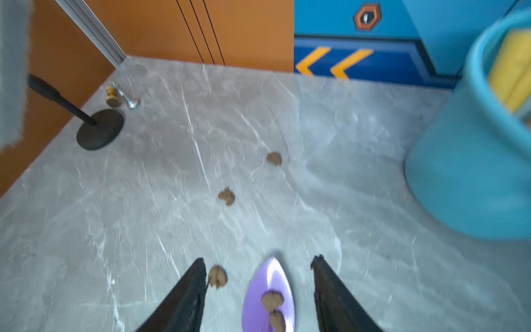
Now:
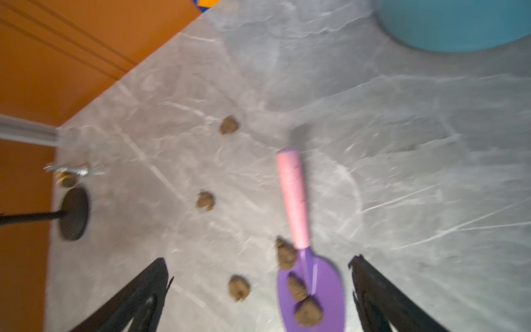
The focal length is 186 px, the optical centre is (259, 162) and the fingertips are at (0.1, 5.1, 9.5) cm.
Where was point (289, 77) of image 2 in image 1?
[332, 158]
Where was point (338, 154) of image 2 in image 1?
[340, 230]
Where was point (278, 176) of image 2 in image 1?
[291, 217]
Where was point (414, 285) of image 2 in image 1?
out of view
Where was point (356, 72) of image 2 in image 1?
[376, 187]
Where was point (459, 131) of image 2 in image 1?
[418, 266]
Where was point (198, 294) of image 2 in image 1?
[178, 261]
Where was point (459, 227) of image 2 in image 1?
[392, 327]
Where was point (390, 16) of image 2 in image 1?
[411, 171]
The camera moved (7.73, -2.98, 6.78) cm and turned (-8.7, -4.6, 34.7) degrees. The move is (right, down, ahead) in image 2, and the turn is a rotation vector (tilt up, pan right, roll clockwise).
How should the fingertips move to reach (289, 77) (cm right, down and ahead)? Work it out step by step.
Same point in image 1: (332, 158)
Lens distortion: small
Corrected for the turn = (332, 158) rotated by (8.7, 4.6, -34.7) degrees = (327, 82)
Shift in x = 327 − 289 = 38 px
Pixels from centre = 327 − 259 = 68 px
Depth = (focal length × move right − pixels from centre × move ahead) ÷ shift = (186 × 7.73 − 68 × 6.78) ÷ 38 = (1437.78 − 461.04) ÷ 38 = 976.74 ÷ 38 = 25.7 cm
Right of the camera ≈ 4.1 cm
Down from the camera ≈ -11.0 cm
From the fingertips = (right, down, depth) − fingertips = (4.1, -11.0, 25.7) − (0.1, 5.1, 9.5) = (4.0, -16.1, 16.2) cm
Between the fingers? no
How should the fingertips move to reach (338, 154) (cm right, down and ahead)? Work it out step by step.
Same point in image 1: (340, 230)
Lens distortion: small, but non-square pixels can throw off triangulation
Estimated depth ≈ 21.4 cm
Right of the camera = (x − centre x) × depth ÷ focal length = (338 − 259) × 21.4 ÷ 186 = 9.1 cm
Down from the camera = (y − centre y) × depth ÷ focal length = (154 − 162) × 21.4 ÷ 186 = -0.9 cm
From the fingertips = (right, down, depth) − fingertips = (9.1, -0.9, 21.4) − (0.1, 5.1, 9.5) = (9.0, -6.0, 11.9) cm
Between the fingers? no
